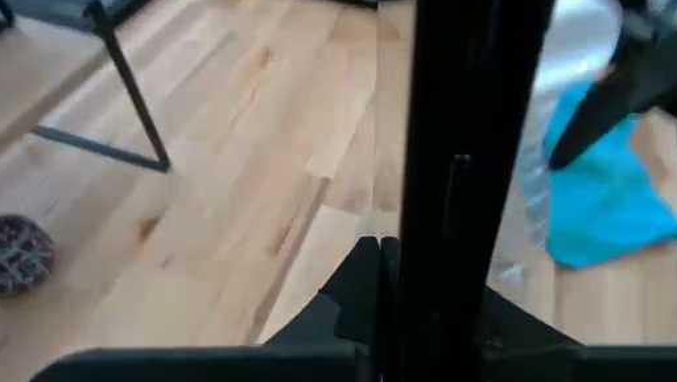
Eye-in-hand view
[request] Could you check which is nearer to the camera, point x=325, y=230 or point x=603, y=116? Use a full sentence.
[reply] Between point x=325, y=230 and point x=603, y=116, the one more in the foreground is point x=603, y=116.
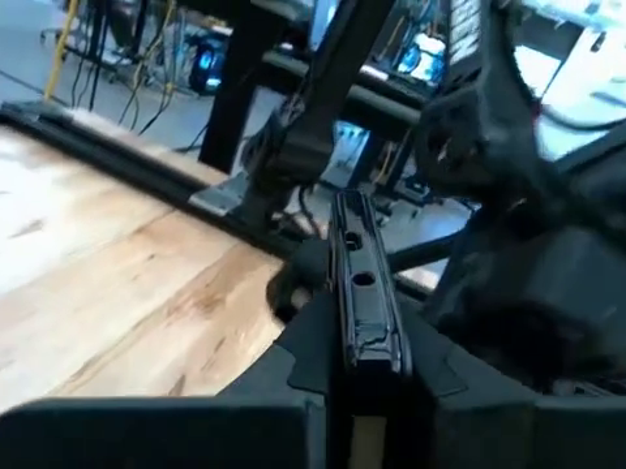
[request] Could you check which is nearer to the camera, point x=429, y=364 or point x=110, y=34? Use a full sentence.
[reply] Between point x=429, y=364 and point x=110, y=34, the one more in the foreground is point x=429, y=364.
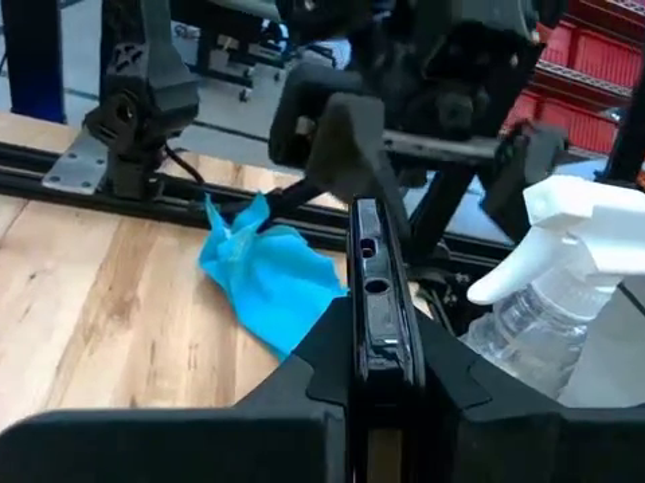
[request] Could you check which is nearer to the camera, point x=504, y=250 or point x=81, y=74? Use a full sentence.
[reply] Between point x=504, y=250 and point x=81, y=74, the one more in the foreground is point x=504, y=250.
